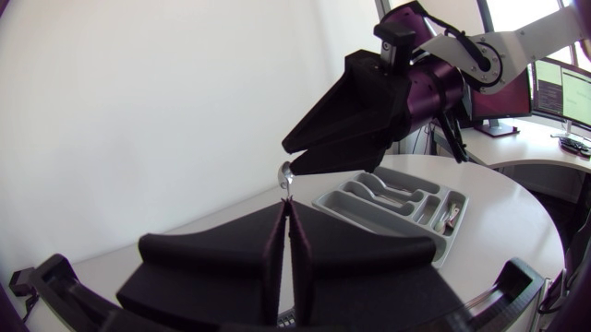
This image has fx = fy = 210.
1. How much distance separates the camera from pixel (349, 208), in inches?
~20.9 in.
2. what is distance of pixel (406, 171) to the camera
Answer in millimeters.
~681 mm.
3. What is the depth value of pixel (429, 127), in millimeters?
~1133 mm.
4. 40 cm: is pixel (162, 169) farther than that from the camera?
Yes.
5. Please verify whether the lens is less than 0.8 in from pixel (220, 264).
No.
